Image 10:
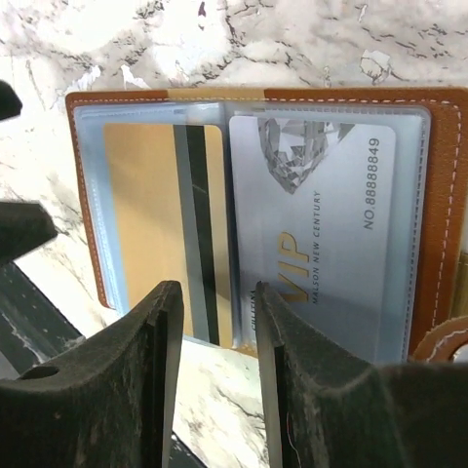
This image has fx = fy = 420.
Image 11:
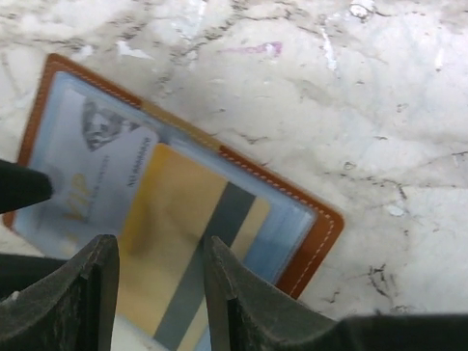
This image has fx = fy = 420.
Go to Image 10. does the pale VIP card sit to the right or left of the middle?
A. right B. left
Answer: A
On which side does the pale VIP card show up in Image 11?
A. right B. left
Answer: B
